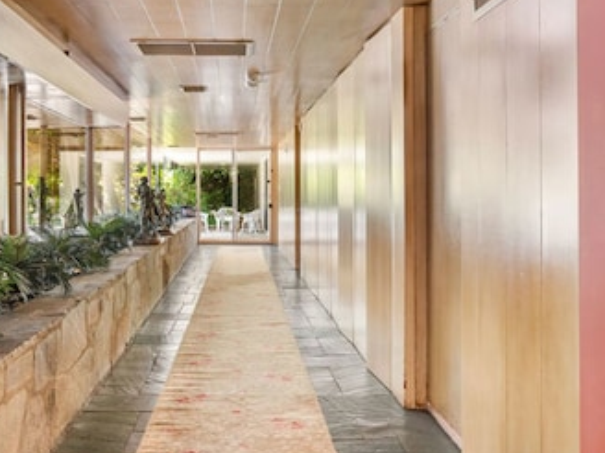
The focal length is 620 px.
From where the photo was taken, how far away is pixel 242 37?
3.99 metres

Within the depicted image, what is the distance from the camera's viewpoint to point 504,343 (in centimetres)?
237

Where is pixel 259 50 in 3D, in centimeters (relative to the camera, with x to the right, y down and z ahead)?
(-32, -128, 439)

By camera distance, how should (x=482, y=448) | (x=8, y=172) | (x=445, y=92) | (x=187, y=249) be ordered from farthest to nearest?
(x=187, y=249) → (x=8, y=172) → (x=445, y=92) → (x=482, y=448)

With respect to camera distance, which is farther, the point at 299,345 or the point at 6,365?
the point at 299,345

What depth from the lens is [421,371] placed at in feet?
12.3

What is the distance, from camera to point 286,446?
3.06m

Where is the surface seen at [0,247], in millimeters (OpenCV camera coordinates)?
(-1755, 124, 3434)

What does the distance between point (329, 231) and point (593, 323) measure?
15.6ft

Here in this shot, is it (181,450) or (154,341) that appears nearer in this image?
(181,450)

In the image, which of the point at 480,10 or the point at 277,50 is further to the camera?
the point at 277,50

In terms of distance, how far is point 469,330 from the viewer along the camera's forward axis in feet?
8.85

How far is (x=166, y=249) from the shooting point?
7.45 meters

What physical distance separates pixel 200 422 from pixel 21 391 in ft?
3.73

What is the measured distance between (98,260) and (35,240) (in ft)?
2.20

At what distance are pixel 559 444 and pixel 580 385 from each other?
0.25m

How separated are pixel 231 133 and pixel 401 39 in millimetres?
7183

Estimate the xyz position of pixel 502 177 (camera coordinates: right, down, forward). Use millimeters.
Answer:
(723, -183, 2339)

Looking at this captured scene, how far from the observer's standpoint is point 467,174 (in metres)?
2.69

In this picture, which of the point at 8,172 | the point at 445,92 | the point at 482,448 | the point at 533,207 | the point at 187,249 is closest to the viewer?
the point at 533,207

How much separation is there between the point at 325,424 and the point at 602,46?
239 cm

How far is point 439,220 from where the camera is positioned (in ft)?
11.6

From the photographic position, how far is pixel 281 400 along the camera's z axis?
146 inches
